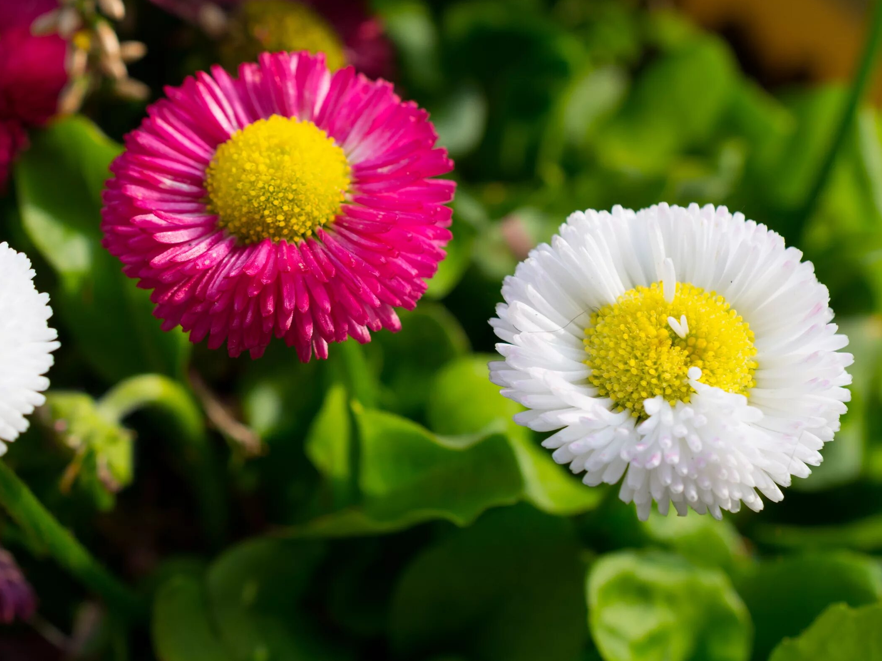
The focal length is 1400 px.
Q: Tell me the width of the white daisy flower at (673, 357) in the real world. Give it in cm. No need to be exact.
A: 3
Q: Would the yellow disc floret at (667, 345) go between two walls 3 cm apart?
A: Yes.
Q: How much is the width of the magenta daisy flower at (280, 205) in cm? No need to be exact.
A: 3
